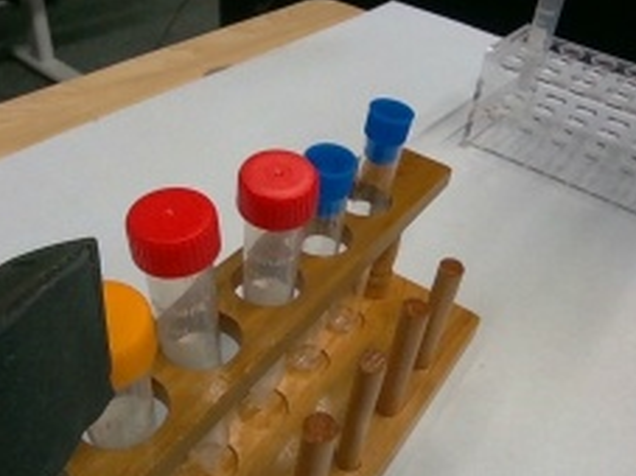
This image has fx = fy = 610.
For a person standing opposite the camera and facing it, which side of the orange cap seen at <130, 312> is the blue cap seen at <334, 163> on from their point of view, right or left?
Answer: left
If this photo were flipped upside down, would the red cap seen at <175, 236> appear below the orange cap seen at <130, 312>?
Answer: yes
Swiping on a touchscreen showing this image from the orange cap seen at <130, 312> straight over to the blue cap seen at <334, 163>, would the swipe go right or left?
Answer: right
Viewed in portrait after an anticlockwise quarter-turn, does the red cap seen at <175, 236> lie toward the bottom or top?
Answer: bottom
